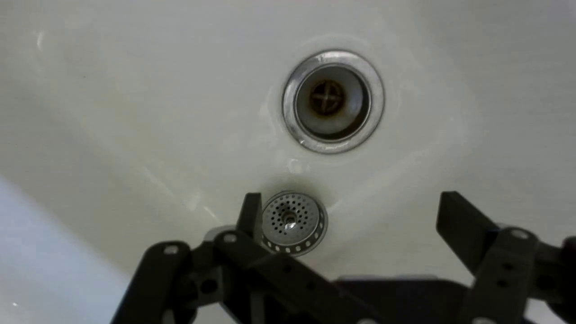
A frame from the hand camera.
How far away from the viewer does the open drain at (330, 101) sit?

0.364 meters

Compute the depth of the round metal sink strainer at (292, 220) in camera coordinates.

0.395 meters

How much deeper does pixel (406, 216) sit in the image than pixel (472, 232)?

0.281 meters

